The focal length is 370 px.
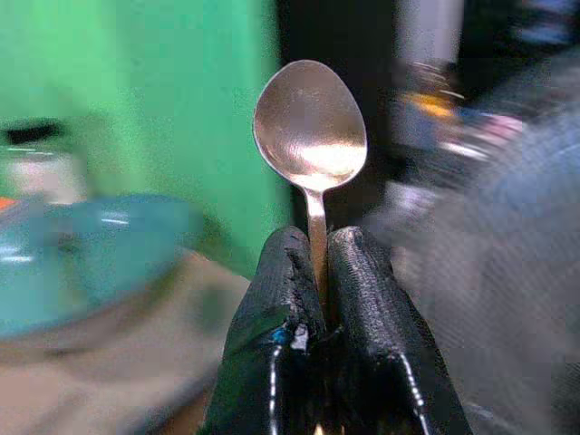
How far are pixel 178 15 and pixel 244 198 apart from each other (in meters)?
0.17

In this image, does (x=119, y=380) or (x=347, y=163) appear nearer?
(x=347, y=163)

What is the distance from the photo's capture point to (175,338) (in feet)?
1.04

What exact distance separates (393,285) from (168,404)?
0.25 meters

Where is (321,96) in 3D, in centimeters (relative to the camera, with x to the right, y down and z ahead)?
(1.1, -4.3, 13.1)

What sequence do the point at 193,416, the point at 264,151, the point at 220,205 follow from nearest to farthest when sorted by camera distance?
the point at 264,151, the point at 193,416, the point at 220,205

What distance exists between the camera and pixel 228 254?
38.6cm

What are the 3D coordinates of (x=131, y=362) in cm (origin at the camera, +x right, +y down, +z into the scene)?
(-12.8, 11.9, 29.6)

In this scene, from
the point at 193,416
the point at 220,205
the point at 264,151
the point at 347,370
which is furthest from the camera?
the point at 220,205

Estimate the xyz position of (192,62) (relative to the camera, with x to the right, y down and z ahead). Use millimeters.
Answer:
(-84, -134, 318)

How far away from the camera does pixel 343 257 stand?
0.08 metres

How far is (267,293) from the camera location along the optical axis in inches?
2.62

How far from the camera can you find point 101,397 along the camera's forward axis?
26.9 centimetres

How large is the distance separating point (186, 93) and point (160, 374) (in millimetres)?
243

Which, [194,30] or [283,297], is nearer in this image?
[283,297]

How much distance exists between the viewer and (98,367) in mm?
294

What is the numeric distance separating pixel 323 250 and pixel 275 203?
22.0cm

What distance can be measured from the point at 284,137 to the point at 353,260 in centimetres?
6.4

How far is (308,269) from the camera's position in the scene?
0.08 metres

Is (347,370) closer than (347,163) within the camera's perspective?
Yes

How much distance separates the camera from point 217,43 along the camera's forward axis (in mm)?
289

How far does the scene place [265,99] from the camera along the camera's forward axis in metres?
0.13

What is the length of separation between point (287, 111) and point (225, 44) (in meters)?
0.19
